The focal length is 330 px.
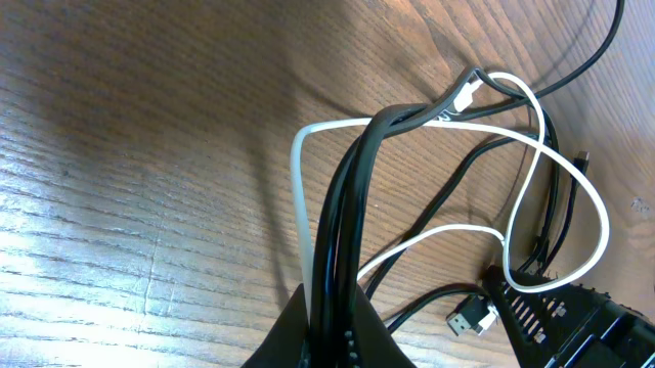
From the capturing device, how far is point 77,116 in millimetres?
105

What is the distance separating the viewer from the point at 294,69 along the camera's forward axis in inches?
5.48

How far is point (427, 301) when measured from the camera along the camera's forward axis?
229mm

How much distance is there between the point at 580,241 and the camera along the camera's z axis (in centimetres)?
35.6

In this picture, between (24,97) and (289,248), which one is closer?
(24,97)

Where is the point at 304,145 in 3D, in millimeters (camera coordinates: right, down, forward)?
(-12, -18, 151)

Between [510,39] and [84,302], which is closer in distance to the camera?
[84,302]

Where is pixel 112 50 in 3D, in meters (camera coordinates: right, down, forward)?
(-0.070, -0.043, 0.105)

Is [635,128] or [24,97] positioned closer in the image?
[24,97]

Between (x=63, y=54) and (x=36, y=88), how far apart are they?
0.01 metres

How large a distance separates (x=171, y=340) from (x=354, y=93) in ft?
0.45

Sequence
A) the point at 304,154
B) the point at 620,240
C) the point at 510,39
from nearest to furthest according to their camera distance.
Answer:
the point at 304,154
the point at 510,39
the point at 620,240

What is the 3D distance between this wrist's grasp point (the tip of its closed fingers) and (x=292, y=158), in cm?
6.8

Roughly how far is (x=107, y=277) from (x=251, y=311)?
0.06m

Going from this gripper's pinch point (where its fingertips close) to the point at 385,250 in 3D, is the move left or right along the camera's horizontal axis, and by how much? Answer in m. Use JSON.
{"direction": "right", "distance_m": 0.033}

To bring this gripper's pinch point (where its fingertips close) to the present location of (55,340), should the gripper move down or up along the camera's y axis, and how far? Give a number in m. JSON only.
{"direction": "down", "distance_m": 0.022}

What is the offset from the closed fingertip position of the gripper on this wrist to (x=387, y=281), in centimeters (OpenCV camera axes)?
(3.6, 2.6, 10.8)

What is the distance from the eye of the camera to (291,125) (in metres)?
0.14

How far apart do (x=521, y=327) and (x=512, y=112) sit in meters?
0.14

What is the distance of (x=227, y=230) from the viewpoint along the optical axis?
0.462 feet

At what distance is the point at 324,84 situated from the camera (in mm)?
149

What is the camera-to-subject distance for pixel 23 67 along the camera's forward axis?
3.76 inches

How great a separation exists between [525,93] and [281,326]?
23.7cm

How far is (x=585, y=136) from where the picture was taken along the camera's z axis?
11.97 inches

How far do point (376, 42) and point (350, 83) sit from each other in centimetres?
2.4

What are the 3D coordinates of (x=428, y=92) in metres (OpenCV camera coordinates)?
(0.054, -0.051, 0.184)

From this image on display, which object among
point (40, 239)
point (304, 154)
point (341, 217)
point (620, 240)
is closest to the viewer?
point (341, 217)
